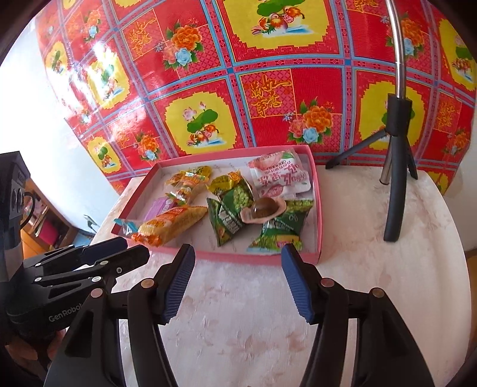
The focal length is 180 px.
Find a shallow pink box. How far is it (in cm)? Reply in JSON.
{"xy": [199, 235], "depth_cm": 22.3}
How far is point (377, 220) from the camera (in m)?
0.17
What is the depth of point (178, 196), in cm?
25.5
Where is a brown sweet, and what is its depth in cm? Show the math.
Position in the image: (264, 207)
Edge pixels: (251, 210), (277, 203)
Apparent span = √((277 − 251)² + (210 − 203)²) = 27 px
Real span ≈ 2.7 cm
Distance = focal length × real span / apparent span = 180 × 2.7 / 27 = 18.0 cm
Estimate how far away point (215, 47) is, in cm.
16.7
